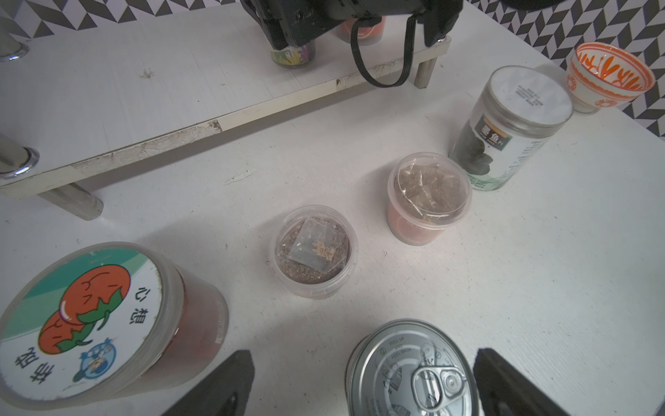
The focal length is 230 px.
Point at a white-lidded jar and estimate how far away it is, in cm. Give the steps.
Location: (523, 109)
Opposite edges: (479, 98), (533, 153)
Apparent size = √((533 - 479)² + (153 - 98)²) = 77 px
Real size ≈ 7.7 cm
Distance = focal length · real size / apparent size = 230 · 7.7 / 77 = 23.0 cm
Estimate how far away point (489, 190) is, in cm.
30.1
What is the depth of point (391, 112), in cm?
35.1
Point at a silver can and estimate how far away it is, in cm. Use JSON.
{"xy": [409, 374], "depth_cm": 13.9}
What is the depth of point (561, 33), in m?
0.481
